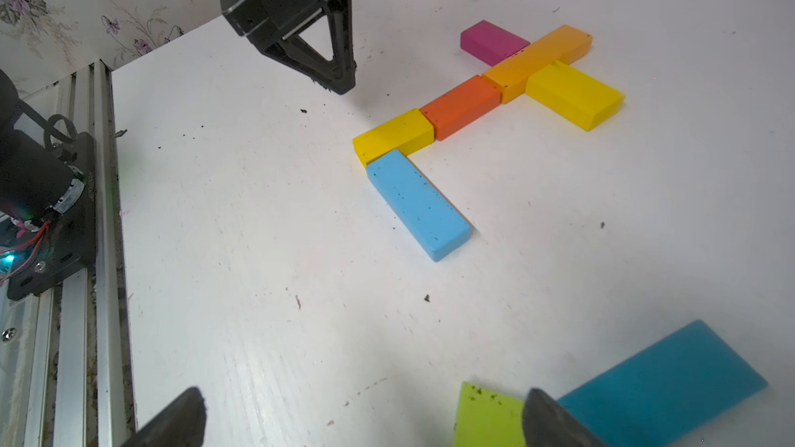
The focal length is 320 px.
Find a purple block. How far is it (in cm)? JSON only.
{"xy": [488, 42], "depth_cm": 29.5}
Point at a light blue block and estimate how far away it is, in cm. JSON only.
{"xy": [425, 211], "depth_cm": 21.4}
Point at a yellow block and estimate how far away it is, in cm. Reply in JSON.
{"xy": [564, 44], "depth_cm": 27.0}
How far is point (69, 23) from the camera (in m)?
0.472
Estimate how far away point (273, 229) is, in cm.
25.1
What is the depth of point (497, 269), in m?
0.197
